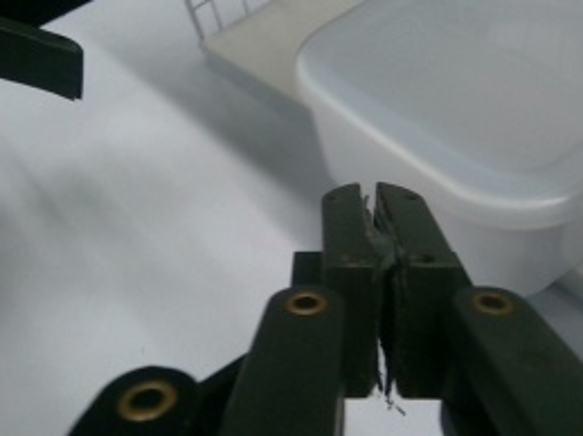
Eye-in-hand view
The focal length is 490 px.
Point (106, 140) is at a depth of 315 millimetres.
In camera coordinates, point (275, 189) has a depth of 259 millimetres.
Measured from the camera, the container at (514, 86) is 157 millimetres away.
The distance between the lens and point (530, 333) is 63 millimetres.
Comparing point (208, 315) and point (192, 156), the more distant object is point (192, 156).
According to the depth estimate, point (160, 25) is 391 millimetres from the camera.
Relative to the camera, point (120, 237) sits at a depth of 262 millimetres.
